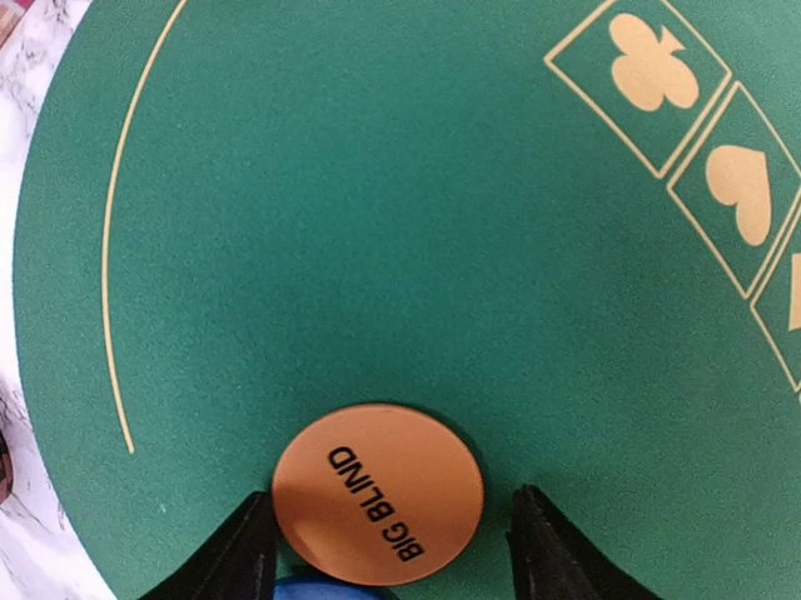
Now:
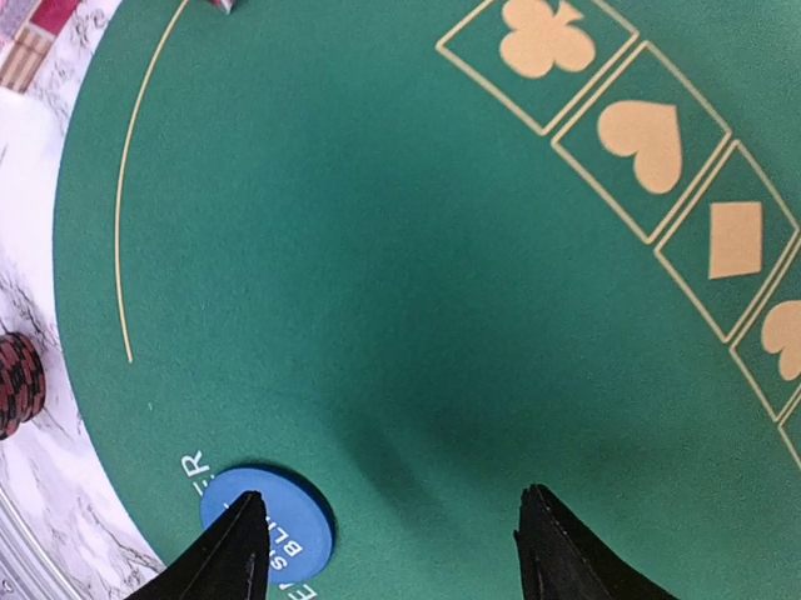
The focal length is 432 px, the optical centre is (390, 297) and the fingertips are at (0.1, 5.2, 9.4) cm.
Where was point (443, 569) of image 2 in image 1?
out of view
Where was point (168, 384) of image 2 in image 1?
[188, 482]
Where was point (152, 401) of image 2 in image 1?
[165, 502]
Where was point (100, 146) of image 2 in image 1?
[81, 152]
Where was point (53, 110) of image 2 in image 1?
[16, 103]
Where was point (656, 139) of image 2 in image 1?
[751, 188]
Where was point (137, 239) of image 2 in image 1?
[134, 287]
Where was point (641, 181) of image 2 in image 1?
[741, 233]
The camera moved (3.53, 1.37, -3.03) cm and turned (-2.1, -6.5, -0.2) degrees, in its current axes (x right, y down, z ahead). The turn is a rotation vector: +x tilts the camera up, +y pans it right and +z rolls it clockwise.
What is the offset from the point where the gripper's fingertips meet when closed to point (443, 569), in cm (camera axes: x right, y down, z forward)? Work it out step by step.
Same point in image 1: out of view, so can't triangulate
Depth by eye ≈ 12.6 cm
Right of the camera ≈ 1.8 cm
Down from the camera ≈ 9.3 cm
From the fingertips = (right, down, depth) − fingertips = (1.8, 9.3, 12.6) − (0.1, 5.2, 9.4) = (1.7, 4.1, 3.2) cm
Between the fingers? no
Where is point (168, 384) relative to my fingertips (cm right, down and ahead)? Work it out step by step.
Same point in image 1: (188, 482)
Lens distortion: significant, but it mostly cancels in the depth
Corrected for the turn = (188, 482) rotated by (2.1, 6.5, 0.2) degrees = (247, 455)
Parallax in x = 247 − 168 = 79 px
Pixels from centre = 247 − 390 = -143 px
Depth = (focal length × move right − pixels from centre × move ahead) / parallax = (432 × 3.53 − (-143) × (-3.03)) / 79 = (1524.96 − 433.29) / 79 = 1091.67 / 79 = 13.8 cm
Right of the camera ≈ -7.9 cm
Down from the camera ≈ 3.1 cm
From the fingertips = (right, down, depth) − fingertips = (-7.9, 3.1, 13.8) − (0.1, 5.2, 9.4) = (-8.0, -2.1, 4.4) cm
Between the fingers? no
